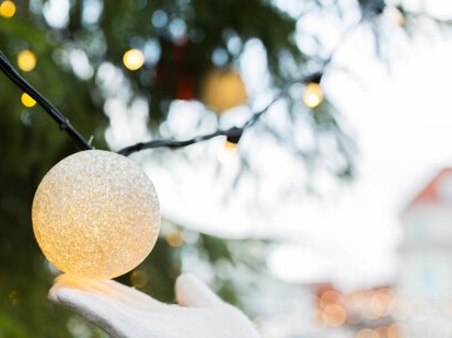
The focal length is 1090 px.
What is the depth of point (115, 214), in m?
0.81
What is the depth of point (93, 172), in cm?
80.7
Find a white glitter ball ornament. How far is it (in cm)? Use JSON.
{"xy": [95, 214], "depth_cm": 80.5}
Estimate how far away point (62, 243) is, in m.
0.81
